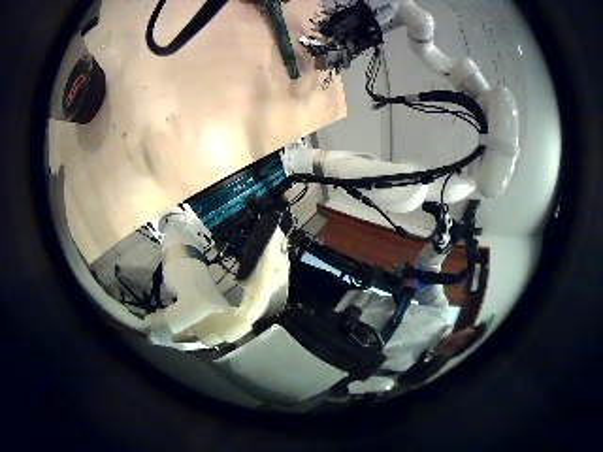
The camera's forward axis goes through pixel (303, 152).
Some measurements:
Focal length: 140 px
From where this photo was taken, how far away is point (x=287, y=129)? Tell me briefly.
The distance between the lens and point (x=287, y=129) is 46.1 cm.
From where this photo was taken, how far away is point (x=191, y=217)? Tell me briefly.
The distance between the lens and point (x=191, y=217) is 29.0 cm.
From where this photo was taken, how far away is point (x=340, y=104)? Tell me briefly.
The distance between the lens and point (x=340, y=104) is 69.2 cm.
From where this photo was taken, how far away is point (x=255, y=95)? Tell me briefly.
The distance between the lens and point (x=255, y=95) is 36.7 cm.
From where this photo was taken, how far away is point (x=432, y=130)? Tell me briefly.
The distance between the lens and point (x=432, y=130) is 79.4 cm.
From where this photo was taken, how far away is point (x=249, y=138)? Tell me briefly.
The distance between the lens and point (x=249, y=138) is 37.0 cm.
